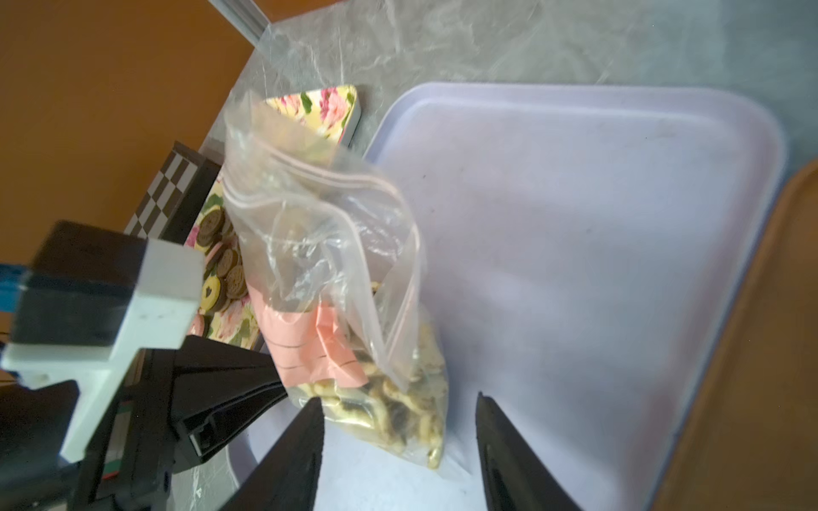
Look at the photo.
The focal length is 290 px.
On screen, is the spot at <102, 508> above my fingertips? No
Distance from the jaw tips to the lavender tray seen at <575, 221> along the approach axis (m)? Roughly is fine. Around 0.08 m
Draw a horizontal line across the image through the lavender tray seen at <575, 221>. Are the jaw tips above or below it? Below
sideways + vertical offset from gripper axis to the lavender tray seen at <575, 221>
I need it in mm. Right 91 mm; up 33 mm
